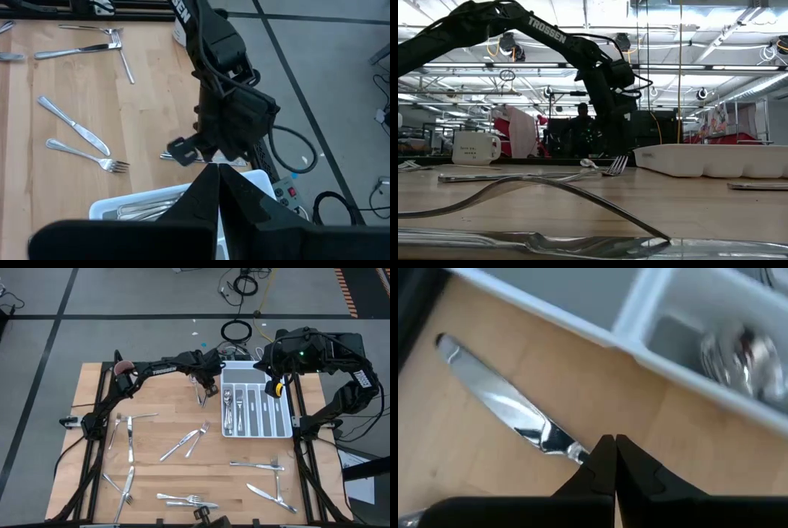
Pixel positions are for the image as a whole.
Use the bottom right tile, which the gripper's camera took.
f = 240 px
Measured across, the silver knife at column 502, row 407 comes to 2.1 centimeters.
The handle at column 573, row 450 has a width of 2.1 centimeters.
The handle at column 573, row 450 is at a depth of 15.8 centimeters.
